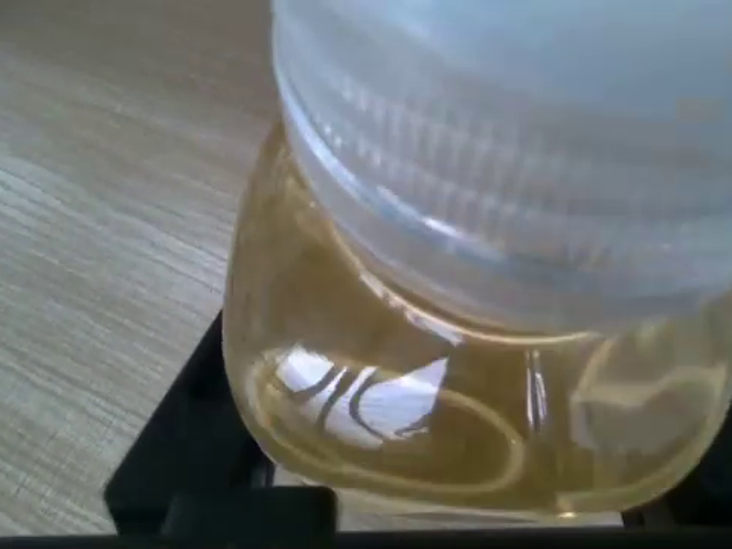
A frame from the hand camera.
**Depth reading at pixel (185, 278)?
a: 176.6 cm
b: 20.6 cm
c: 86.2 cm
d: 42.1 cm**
b

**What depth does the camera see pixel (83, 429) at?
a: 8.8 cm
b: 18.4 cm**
b

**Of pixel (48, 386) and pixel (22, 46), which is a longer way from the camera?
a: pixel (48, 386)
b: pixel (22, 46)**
b

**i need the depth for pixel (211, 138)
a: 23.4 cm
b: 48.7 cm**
a

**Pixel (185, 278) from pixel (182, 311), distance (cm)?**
1.4 cm.

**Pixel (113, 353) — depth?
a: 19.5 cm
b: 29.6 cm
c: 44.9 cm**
a

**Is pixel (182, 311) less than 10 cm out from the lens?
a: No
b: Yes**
a

